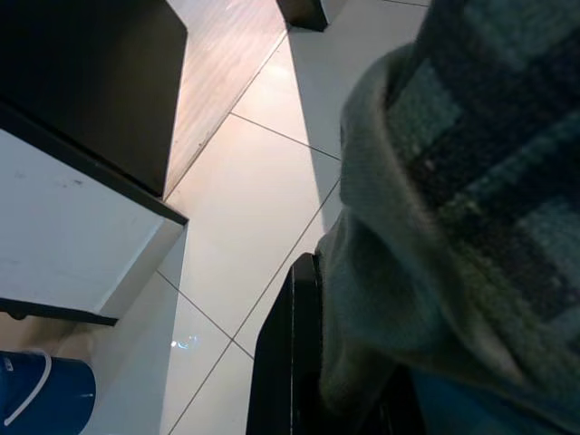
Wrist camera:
Operator: Camera-to-surface at [430, 95] range? Roughly is fine.
Robot: It's 71 millimeters away.
Operator: Which has the larger distance to the camera, the surface at [560, 70] or the surface at [210, 109]?
Robot: The more distant is the surface at [210, 109].
Operator: Please tell me whether the surface at [236, 14] or the surface at [514, 57] is farther from the camera.
Robot: I think the surface at [236, 14].
Operator: Where along the depth axis is the surface at [506, 346], counting from the camera? Roughly is fine.
Robot: That's 74 millimeters.
Operator: how far between the surface at [560, 70] and the surface at [514, 57]
Roughly is fine.
Robot: ~8 millimeters
Operator: In this picture, how far from the camera is the surface at [4, 285]? Roughly is fine.
Robot: That's 754 millimeters.
